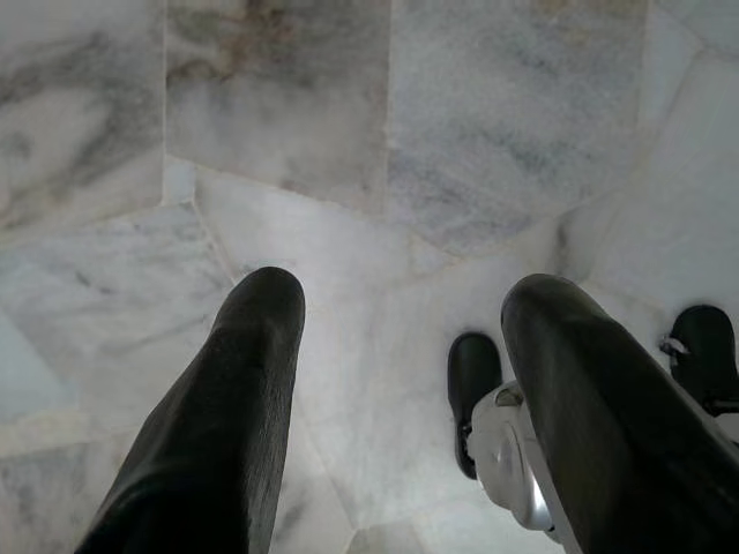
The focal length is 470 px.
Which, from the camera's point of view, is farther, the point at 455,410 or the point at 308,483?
the point at 308,483

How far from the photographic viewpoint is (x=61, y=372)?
0.711 metres

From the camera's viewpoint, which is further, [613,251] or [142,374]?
[142,374]

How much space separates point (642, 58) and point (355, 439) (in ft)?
2.050

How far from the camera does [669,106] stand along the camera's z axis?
23.20 inches

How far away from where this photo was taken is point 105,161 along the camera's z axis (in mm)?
672

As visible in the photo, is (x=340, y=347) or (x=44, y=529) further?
(x=44, y=529)

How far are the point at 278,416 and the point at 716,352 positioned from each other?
0.679m

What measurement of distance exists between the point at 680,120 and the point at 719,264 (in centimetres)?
19.0

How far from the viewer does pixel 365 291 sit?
2.111 ft

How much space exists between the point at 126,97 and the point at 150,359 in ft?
1.233

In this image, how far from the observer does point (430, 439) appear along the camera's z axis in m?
0.651

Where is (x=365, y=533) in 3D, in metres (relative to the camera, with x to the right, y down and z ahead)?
(-0.011, 0.364, 0.672)

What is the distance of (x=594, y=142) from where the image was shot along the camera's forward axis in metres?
0.601

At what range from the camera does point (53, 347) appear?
2.324ft

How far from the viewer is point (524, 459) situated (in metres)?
0.293

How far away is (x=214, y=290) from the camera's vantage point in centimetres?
66.5

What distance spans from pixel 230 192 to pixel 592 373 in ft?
2.096

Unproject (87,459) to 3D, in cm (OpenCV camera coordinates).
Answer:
(-43.7, 27.7, 71.9)

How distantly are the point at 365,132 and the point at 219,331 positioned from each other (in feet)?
1.922

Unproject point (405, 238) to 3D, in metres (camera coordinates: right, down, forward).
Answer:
(0.044, -0.054, 0.632)
